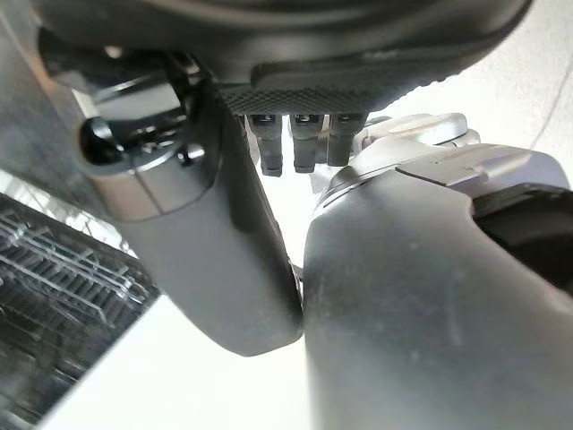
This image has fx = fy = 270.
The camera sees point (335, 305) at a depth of 0.079 meters.
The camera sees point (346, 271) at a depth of 0.085 meters.
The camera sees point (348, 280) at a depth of 0.081 meters.
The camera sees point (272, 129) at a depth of 0.132 meters.
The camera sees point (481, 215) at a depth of 0.085 meters.
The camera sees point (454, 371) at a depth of 0.051 meters.
